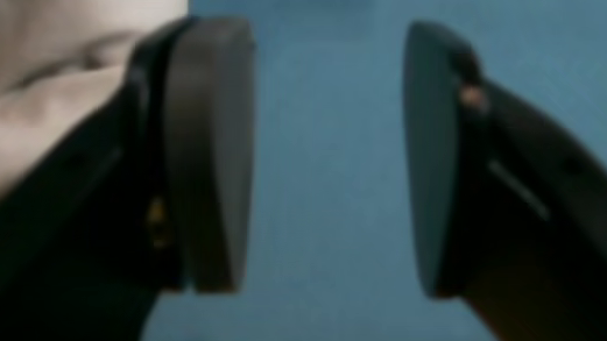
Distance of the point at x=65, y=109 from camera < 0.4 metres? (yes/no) yes
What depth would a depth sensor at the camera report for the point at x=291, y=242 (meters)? 0.213 metres
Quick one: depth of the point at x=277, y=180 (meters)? 0.211 metres
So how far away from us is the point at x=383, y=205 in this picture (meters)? 0.217 metres
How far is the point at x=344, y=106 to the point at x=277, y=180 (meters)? 0.033 metres
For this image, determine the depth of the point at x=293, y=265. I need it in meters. 0.213 metres
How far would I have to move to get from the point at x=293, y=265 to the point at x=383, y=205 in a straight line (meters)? 0.036 metres
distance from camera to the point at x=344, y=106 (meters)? 0.213 metres
